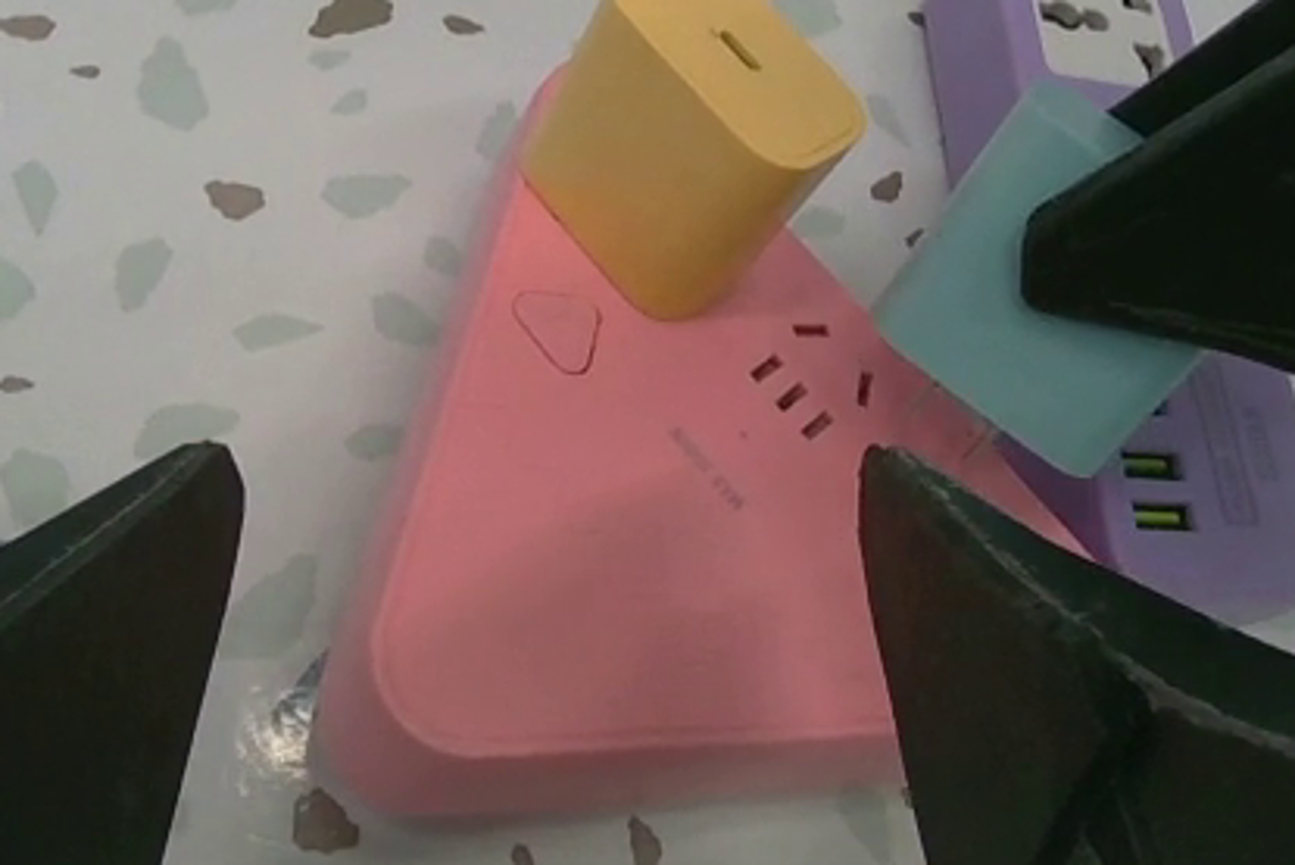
Tell me how wide the yellow plug is. In cm, please. Roughly is fine. Tell me briefly.
5 centimeters wide.
Judging from the image, how far is the pink power strip at column 610, row 613 from the yellow plug at column 694, row 123, in cm? Roughly is fine. Tell me briefly.
roughly 7 centimeters
please estimate depth for the yellow plug
In cm, please. Roughly is fine. Tell me briefly.
18 centimeters, roughly.
